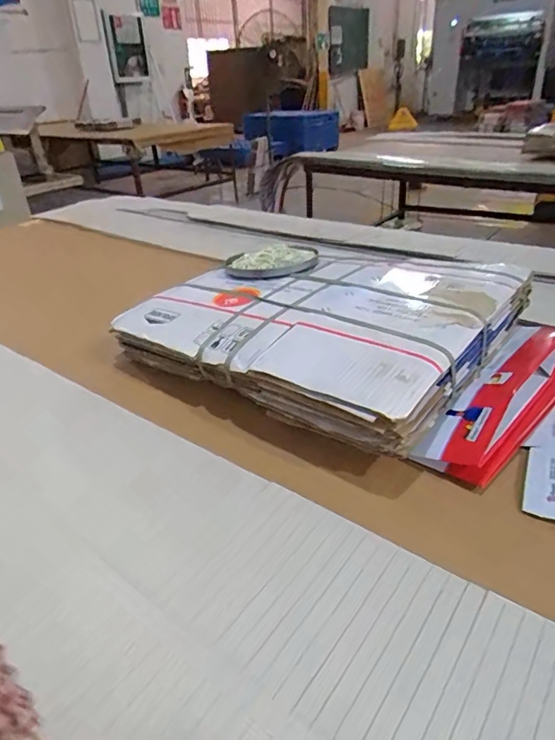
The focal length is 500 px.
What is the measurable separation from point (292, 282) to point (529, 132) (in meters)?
1.936

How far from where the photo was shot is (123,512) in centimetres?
52.3

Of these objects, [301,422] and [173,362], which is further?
[173,362]

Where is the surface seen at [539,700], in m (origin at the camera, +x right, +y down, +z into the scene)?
(0.185, 0.234, 0.353)

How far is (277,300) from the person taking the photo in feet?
2.449

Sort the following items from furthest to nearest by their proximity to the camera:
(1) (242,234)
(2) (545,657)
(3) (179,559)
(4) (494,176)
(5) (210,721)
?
(4) (494,176)
(1) (242,234)
(3) (179,559)
(2) (545,657)
(5) (210,721)

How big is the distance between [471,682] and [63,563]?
0.363 m

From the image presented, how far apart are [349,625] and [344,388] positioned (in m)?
0.232

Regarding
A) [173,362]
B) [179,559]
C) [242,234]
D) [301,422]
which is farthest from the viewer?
[242,234]

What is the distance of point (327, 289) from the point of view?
753 mm

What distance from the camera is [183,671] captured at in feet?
1.229

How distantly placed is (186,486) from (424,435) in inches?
10.94

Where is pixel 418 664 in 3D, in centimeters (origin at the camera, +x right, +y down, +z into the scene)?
(10.7, 22.3, 37.7)

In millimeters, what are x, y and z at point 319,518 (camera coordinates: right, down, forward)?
(43, 152, 508)

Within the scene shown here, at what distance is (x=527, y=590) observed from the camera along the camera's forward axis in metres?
0.467

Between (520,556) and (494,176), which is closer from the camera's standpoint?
(520,556)

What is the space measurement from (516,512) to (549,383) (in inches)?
8.78

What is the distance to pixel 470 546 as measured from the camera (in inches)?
19.92

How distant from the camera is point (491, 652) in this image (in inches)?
15.14

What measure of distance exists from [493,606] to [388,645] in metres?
0.100

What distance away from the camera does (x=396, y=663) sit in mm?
374

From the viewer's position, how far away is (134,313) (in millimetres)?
784

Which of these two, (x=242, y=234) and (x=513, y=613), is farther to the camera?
(x=242, y=234)
